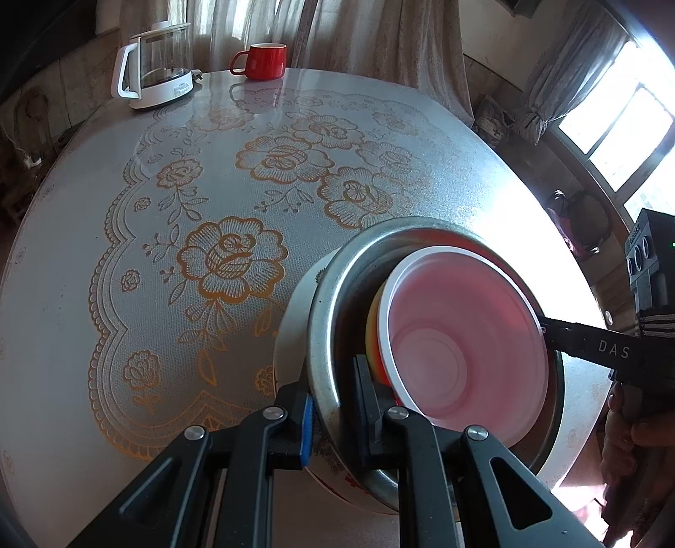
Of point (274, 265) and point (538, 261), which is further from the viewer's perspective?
point (538, 261)

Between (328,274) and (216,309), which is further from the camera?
(216,309)

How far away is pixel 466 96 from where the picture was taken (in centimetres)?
132.8

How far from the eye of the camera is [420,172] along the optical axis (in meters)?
0.33

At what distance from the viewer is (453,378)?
6.18 inches

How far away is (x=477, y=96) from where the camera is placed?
168.6 centimetres

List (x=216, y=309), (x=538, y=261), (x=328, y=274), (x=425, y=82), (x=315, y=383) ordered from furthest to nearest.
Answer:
(x=425, y=82) > (x=538, y=261) > (x=216, y=309) > (x=328, y=274) > (x=315, y=383)

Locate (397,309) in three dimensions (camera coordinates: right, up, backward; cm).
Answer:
(3.5, -0.9, -14.4)

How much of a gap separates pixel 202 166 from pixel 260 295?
18.2 cm

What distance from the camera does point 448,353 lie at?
163mm

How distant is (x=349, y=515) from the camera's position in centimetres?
12.7

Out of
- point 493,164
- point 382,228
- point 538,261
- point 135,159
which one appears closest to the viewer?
point 382,228

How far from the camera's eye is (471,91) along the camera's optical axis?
1.64 m

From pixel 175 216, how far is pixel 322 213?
0.468 feet

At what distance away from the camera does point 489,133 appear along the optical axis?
5.916ft

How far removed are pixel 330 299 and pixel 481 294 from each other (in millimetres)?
104

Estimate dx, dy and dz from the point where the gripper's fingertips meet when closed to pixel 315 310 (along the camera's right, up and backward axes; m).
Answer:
(-0.008, 0.028, 0.019)

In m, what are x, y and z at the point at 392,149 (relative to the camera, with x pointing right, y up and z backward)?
(0.086, 0.220, -0.342)

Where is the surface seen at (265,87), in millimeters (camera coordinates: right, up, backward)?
(-139, 410, -379)

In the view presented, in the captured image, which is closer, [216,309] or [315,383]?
[315,383]

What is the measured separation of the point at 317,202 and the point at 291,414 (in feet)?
0.70

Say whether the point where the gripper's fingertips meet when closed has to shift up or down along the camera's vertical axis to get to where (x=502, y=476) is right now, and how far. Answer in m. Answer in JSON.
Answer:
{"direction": "down", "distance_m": 0.018}

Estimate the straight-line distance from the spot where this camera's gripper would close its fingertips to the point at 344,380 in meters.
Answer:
0.02

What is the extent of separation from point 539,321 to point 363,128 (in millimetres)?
373

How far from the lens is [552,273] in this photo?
0.32 m

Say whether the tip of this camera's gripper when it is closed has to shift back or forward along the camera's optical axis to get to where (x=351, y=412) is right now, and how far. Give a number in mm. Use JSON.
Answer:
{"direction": "back", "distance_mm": 38}

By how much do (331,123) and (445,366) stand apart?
0.37m
